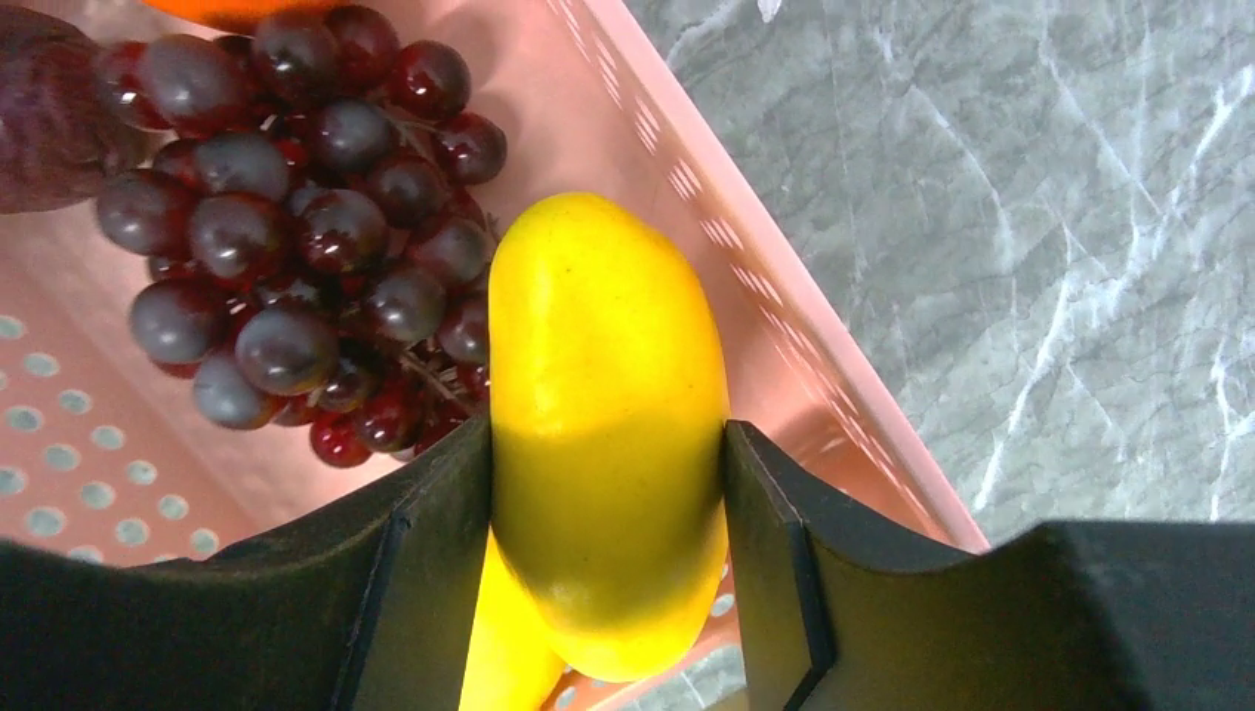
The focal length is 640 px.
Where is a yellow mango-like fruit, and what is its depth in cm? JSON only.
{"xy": [603, 334], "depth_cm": 12.3}
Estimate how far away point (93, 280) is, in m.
0.214
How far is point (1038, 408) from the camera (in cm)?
21.1
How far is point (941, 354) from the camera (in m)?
0.209
